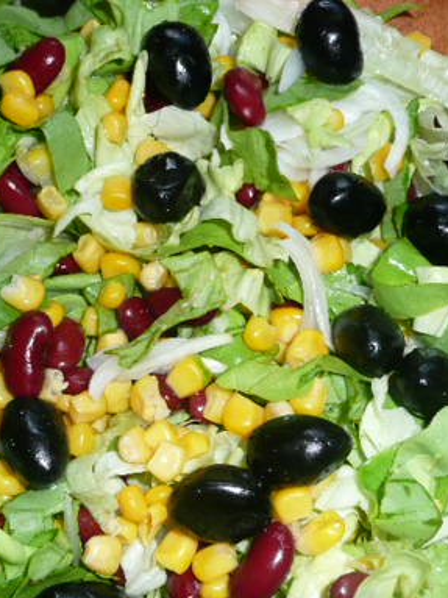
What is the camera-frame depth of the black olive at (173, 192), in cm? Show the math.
Edge pixels: (132, 187), (205, 187)
Physical size across the view ≈ 1.9 cm
Size in pixels = 205 − 132 = 73 px
Focal length ≈ 810 px
Depth = focal length × physical size / size in pixels = 810 × 1.9 / 73 = 21.1 cm
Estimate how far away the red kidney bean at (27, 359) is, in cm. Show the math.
Edge pixels: (32, 311), (18, 397)
Physical size across the view ≈ 2.1 cm
Size in pixels = √((32 − 18)² + (397 − 311)²) = 87 px
Depth = focal length × physical size / size in pixels = 810 × 2.1 / 87 = 19.6 cm
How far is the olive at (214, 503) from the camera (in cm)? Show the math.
Edge pixels: (168, 504), (271, 504)
Physical size across the view ≈ 2.4 cm
Size in pixels = 271 − 168 = 103 px
Depth = focal length × physical size / size in pixels = 810 × 2.4 / 103 = 18.9 cm
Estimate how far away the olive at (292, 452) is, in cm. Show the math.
Edge pixels: (245, 450), (351, 450)
Physical size across the view ≈ 2.6 cm
Size in pixels = 351 − 245 = 106 px
Depth = focal length × physical size / size in pixels = 810 × 2.6 / 106 = 19.9 cm
